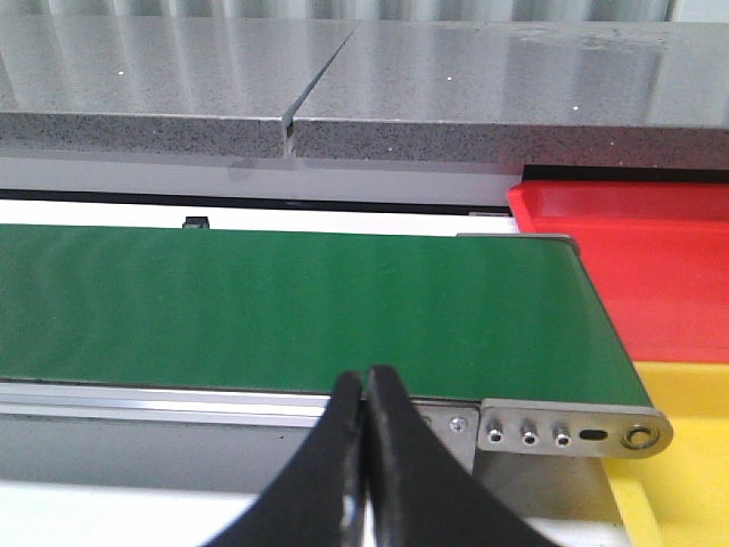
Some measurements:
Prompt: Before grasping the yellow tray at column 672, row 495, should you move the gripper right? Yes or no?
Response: Yes.

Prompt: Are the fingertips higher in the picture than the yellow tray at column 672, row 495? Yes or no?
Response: Yes.

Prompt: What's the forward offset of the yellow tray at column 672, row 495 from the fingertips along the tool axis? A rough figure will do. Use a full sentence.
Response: Measured along the approach axis, the fingertips are short of the yellow tray at column 672, row 495 by 13 centimetres.

